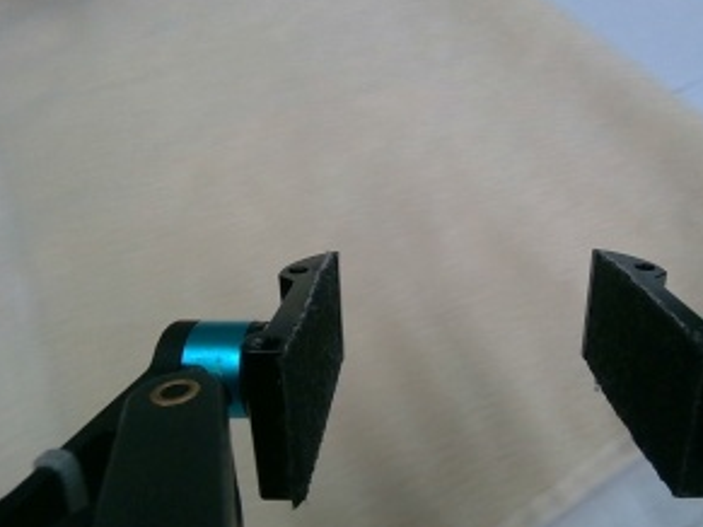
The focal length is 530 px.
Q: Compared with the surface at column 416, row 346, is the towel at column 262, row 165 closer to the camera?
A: No.
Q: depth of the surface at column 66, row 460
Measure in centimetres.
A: 6.5cm.
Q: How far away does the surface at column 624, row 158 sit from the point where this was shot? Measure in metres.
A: 0.203m.
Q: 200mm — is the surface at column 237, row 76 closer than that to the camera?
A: No.
